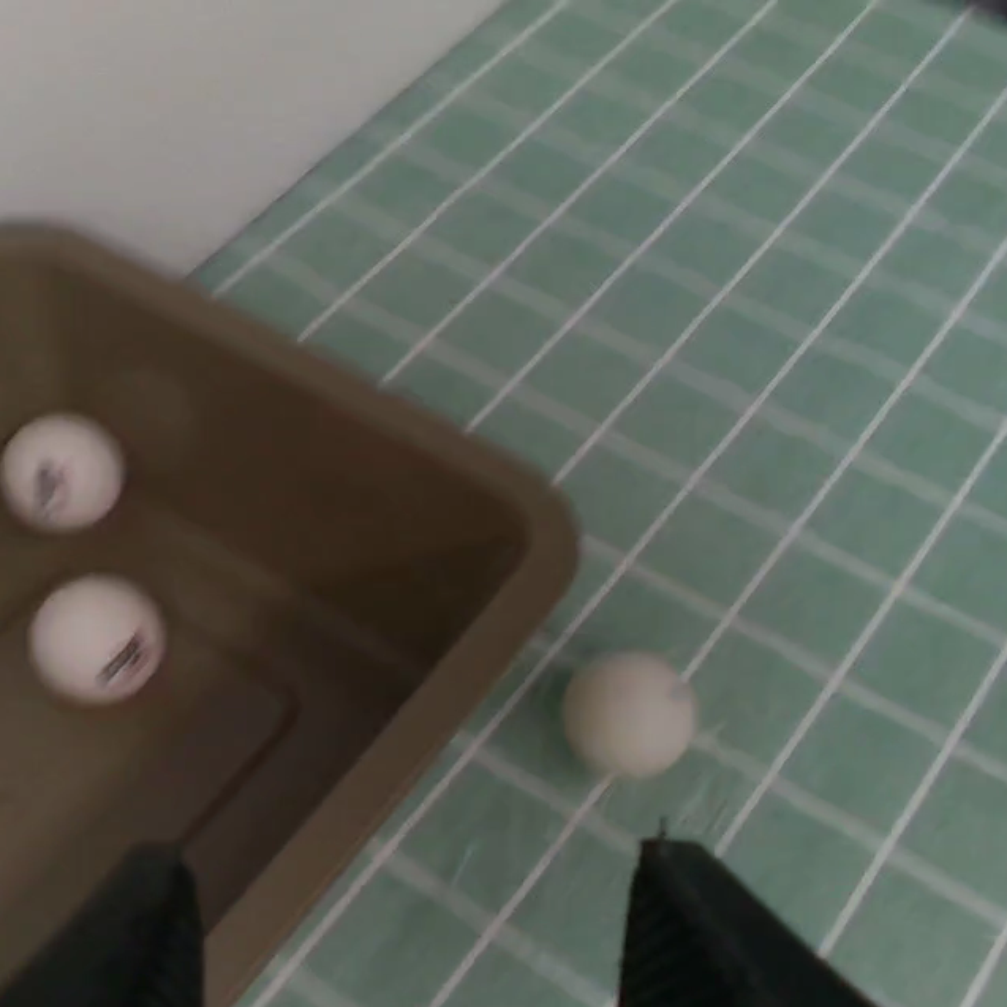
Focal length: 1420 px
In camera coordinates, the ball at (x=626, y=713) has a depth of 43.1 cm.
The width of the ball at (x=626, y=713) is 4.1 cm.
